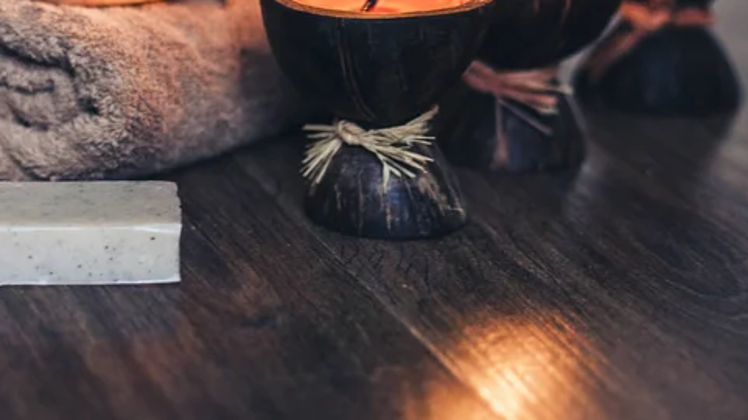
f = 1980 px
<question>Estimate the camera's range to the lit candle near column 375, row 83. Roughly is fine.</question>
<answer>32 in</answer>
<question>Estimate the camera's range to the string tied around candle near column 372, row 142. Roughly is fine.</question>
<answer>33 in</answer>
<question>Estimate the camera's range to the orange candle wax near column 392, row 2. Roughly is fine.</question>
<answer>34 in</answer>
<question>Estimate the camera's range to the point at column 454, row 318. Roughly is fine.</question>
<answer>31 in</answer>
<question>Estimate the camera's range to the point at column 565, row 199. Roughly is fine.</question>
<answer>35 in</answer>
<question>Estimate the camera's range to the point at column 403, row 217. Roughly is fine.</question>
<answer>33 in</answer>
